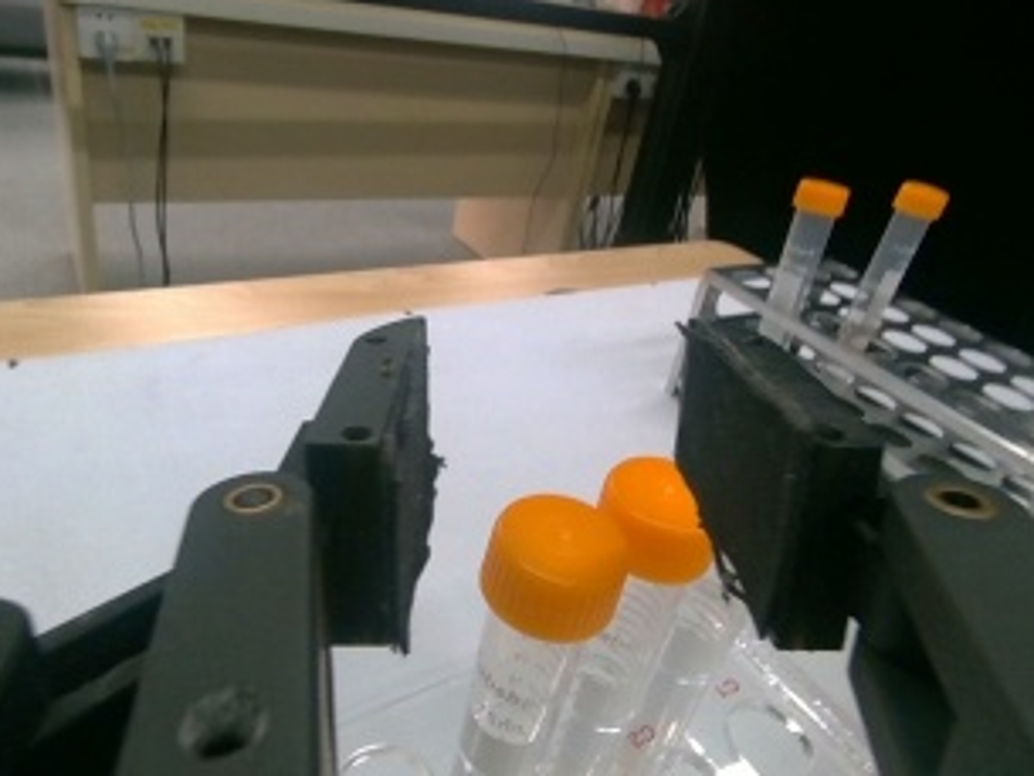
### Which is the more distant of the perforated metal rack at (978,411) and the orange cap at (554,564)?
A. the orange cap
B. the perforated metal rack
B. the perforated metal rack

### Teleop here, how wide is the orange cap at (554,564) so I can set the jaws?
0.020 metres.

